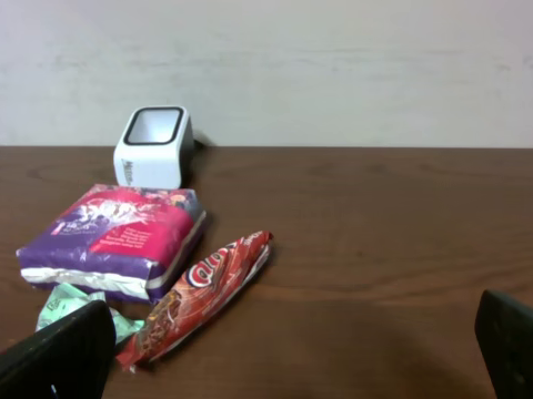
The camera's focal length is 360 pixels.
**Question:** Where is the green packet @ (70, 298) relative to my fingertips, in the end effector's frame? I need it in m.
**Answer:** 0.174 meters left, then 0.120 meters down, then 0.152 meters forward

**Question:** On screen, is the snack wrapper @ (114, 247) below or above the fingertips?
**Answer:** Above

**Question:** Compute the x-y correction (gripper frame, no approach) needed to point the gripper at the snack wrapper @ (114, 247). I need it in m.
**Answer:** 0.146 meters left, then 0.091 meters down

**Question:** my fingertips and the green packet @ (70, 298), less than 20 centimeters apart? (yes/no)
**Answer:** No

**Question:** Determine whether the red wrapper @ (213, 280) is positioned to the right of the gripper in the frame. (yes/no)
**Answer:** No

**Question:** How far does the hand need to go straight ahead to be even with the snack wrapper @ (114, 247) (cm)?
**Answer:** 18.3 centimeters

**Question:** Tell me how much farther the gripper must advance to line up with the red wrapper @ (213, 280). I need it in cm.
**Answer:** 17.2 centimeters

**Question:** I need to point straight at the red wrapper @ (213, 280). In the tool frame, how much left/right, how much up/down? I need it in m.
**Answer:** 0.063 meters left, then 0.116 meters down

